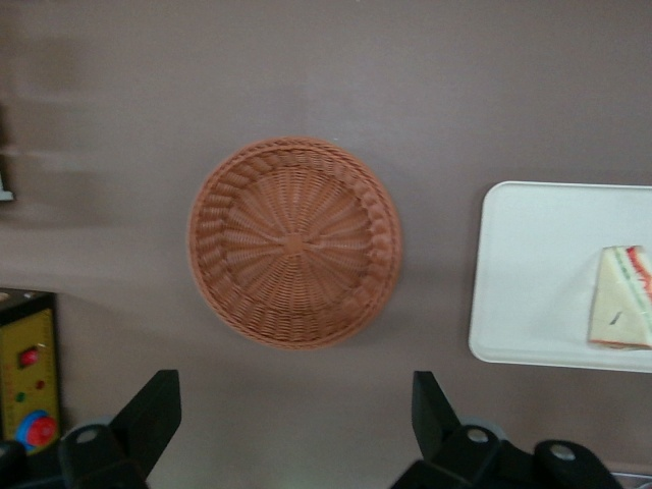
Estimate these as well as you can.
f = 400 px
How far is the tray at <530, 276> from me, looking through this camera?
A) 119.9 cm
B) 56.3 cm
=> B) 56.3 cm
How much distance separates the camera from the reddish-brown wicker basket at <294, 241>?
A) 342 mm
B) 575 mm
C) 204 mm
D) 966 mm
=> B) 575 mm
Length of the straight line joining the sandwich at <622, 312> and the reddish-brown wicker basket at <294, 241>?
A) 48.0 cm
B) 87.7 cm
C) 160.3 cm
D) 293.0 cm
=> A) 48.0 cm
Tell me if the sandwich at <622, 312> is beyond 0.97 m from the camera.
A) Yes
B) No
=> B) No
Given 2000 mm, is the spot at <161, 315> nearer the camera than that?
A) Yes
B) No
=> A) Yes
